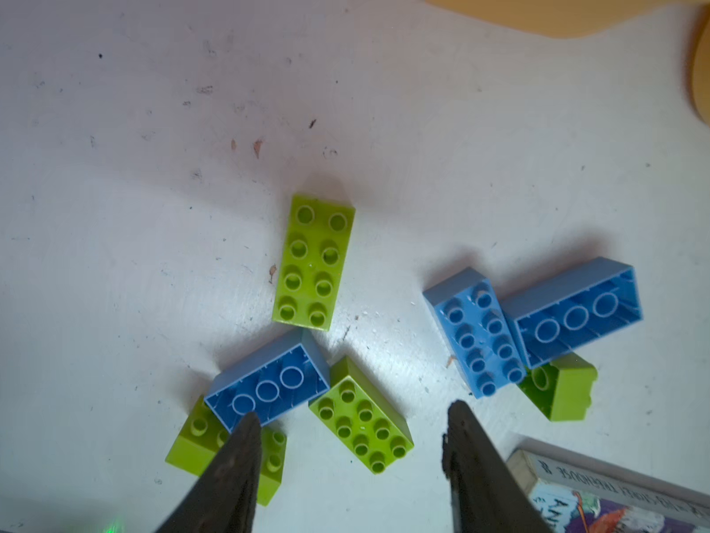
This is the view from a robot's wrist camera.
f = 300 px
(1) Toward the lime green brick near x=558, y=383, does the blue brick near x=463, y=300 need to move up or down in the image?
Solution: Down
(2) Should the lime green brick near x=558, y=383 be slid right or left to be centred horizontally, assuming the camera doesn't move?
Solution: Left
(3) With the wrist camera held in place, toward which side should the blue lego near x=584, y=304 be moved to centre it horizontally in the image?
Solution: Left
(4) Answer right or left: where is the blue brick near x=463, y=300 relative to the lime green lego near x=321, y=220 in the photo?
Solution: Right
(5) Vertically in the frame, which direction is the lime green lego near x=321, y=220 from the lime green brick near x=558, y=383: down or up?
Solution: Up
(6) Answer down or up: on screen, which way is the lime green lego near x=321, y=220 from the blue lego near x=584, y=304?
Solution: Up
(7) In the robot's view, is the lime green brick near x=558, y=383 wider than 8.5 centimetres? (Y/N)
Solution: N
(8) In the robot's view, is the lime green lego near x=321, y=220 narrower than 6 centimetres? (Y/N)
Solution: Y
